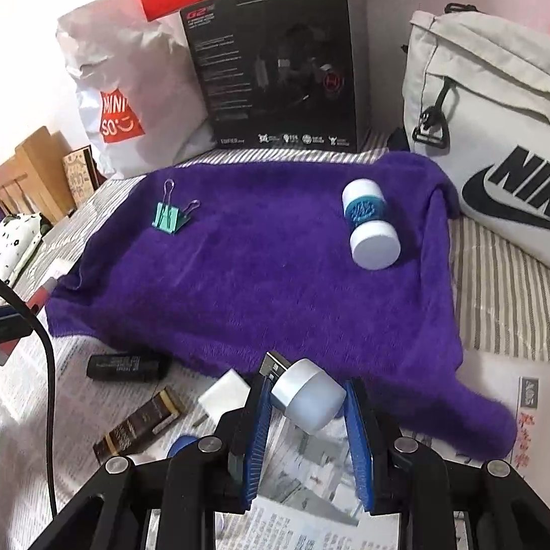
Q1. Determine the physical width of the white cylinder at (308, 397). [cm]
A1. 2.5

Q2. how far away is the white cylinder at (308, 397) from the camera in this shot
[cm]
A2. 10.7

